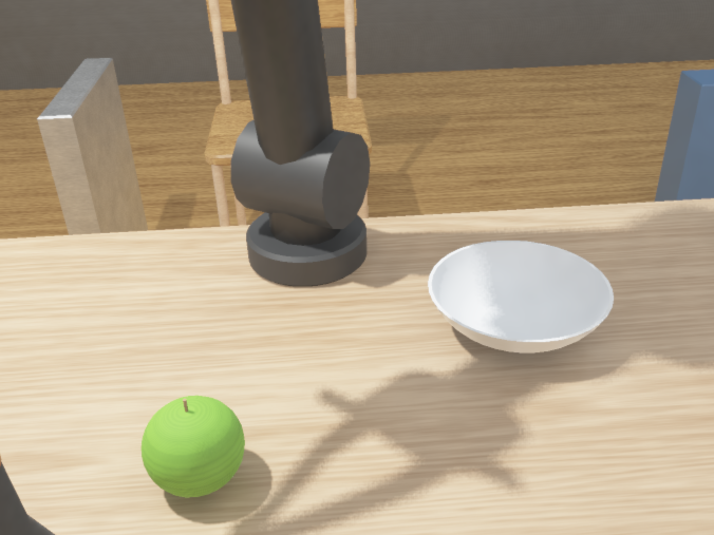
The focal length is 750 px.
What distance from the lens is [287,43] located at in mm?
637

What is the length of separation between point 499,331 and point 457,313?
41 millimetres

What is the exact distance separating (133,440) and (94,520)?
0.249ft

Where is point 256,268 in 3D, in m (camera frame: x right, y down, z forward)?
(-0.103, 0.001, 0.772)

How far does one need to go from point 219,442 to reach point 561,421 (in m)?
0.264

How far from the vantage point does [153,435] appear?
507 millimetres

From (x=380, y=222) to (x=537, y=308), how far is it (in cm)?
23.4

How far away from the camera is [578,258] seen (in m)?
0.709

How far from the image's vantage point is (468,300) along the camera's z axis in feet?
2.344

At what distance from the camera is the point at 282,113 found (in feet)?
2.215

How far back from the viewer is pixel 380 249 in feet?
2.672

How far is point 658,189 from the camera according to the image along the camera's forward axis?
8.530ft

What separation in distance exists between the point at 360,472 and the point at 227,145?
1575 mm

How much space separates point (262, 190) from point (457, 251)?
0.648 feet

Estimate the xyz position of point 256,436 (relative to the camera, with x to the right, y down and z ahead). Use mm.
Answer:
(-78, 131, 582)

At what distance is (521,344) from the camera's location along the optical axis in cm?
60.8

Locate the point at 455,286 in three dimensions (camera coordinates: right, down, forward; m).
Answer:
(0.095, 0.018, 0.716)

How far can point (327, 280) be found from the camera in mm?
753
